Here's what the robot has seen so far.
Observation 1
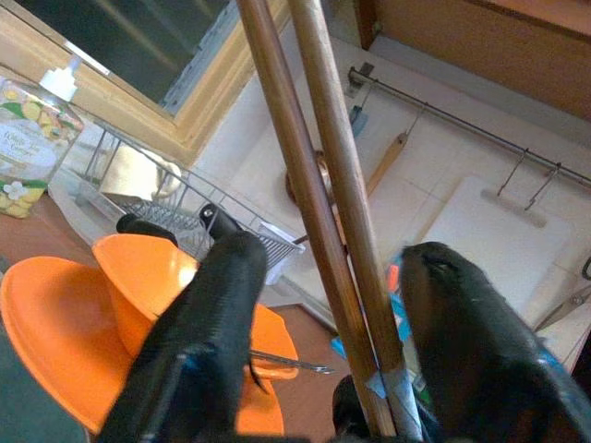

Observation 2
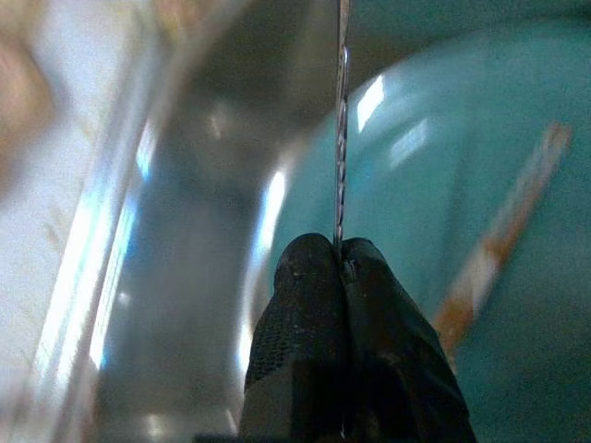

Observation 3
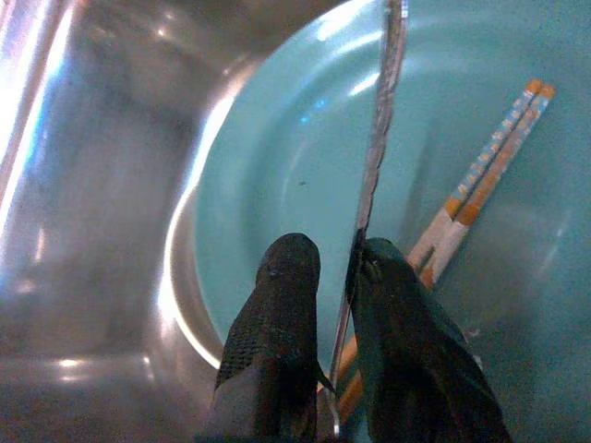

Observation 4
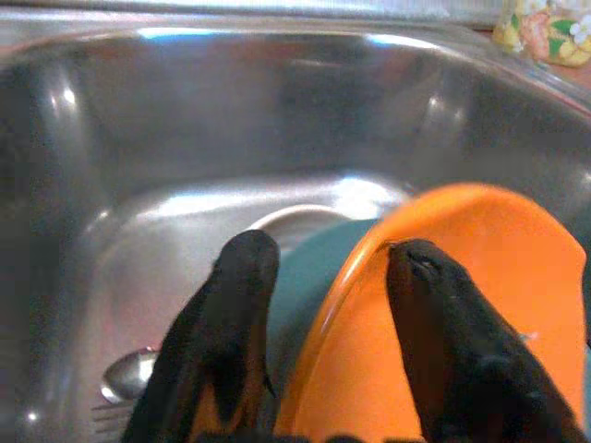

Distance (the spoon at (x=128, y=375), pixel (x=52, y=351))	0.046 m
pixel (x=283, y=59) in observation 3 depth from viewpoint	0.210 m
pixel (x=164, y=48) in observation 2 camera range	0.381 m
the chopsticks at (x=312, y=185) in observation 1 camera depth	0.082 m
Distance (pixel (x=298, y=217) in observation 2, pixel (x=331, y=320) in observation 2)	0.189 m
